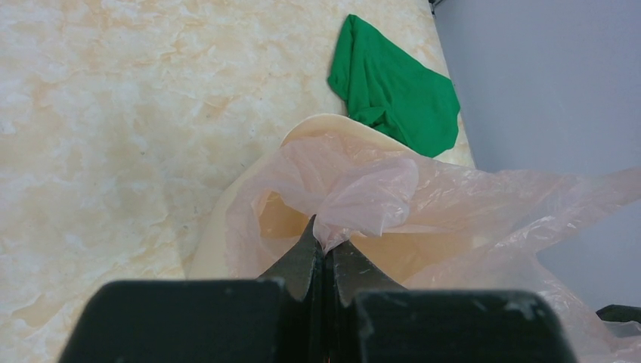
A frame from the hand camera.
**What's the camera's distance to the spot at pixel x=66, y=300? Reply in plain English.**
35.6 cm.

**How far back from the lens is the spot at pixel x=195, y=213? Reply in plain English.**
Maybe 43.6 cm.

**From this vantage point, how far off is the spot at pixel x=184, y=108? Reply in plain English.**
45.1 cm or so.

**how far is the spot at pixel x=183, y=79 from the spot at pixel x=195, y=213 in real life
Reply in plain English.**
roughly 18.9 cm

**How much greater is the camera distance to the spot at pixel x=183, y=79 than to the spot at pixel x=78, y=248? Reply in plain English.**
Close to 8.7 cm.

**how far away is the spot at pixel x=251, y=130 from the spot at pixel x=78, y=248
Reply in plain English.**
26.1 cm or so.

